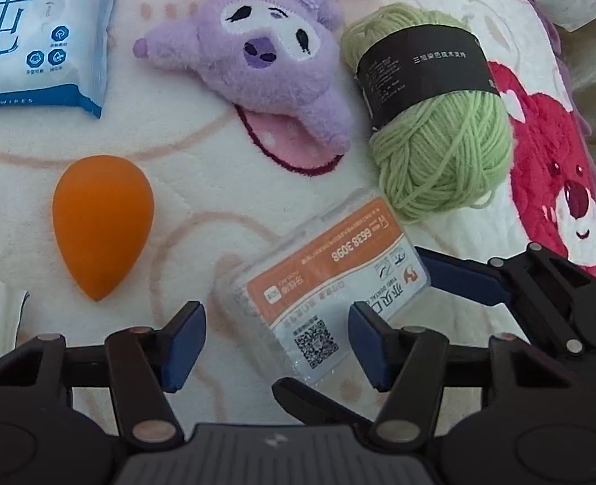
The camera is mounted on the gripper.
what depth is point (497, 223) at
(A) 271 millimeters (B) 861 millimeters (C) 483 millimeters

(A)

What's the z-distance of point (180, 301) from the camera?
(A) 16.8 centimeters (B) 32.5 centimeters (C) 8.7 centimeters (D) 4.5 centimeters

(A)

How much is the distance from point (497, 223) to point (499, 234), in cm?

0.8 centimeters

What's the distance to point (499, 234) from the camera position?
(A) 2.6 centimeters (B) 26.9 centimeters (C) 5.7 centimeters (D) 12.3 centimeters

(B)

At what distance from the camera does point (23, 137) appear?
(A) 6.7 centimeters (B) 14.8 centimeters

(B)

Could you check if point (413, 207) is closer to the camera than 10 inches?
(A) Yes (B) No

(A)

